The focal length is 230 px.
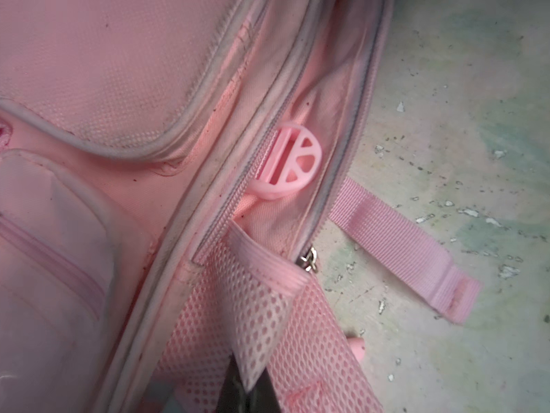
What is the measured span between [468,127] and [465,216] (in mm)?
55

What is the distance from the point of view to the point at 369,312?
0.139 m

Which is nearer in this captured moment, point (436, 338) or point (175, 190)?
point (175, 190)

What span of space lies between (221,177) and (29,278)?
0.118m

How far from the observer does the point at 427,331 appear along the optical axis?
5.46 inches

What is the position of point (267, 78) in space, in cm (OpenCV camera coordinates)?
(-0.4, -5.0, 10.1)

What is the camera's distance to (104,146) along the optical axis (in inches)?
3.86

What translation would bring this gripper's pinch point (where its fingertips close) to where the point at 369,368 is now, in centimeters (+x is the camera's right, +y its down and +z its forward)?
(6.6, 2.8, 4.3)

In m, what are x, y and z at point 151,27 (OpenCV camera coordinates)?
(-0.058, -0.078, 0.107)

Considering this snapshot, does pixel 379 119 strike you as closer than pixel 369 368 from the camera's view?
No

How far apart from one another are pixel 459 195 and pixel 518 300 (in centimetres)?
6.2

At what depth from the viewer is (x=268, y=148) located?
102 mm

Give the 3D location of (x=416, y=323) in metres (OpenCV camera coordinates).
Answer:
(0.080, 0.063, 0.139)

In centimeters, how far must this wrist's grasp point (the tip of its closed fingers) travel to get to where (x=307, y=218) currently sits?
6.0

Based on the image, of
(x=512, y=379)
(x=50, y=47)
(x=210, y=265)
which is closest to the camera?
(x=210, y=265)

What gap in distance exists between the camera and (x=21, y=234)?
105 mm

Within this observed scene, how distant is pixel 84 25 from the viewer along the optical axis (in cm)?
11.4

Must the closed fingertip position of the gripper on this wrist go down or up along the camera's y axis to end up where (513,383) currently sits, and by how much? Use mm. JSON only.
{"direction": "down", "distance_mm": 31}

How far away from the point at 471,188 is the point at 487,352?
8.7cm

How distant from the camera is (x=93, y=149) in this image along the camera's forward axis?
0.322 ft

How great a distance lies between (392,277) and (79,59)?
204 millimetres

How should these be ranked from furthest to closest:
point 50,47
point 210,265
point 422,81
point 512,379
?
1. point 422,81
2. point 512,379
3. point 50,47
4. point 210,265

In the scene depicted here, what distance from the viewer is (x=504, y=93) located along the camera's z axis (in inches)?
6.83

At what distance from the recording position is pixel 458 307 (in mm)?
142

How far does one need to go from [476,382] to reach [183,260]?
16.8 cm

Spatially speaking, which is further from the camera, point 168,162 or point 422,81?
point 422,81

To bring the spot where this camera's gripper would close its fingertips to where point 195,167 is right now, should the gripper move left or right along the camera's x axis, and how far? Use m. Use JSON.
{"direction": "left", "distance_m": 0.024}
